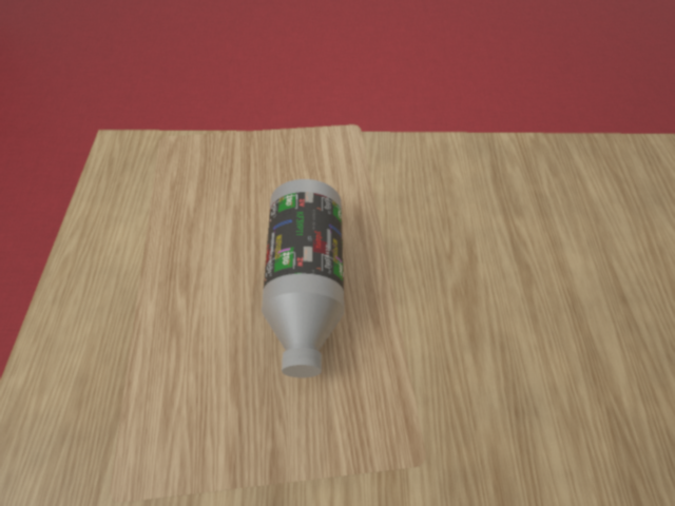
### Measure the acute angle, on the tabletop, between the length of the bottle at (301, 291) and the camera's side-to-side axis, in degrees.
89

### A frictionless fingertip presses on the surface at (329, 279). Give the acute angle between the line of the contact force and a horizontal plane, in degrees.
49

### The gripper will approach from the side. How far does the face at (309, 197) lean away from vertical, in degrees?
82

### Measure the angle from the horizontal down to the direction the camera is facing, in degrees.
57

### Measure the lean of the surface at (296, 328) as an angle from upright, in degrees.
56

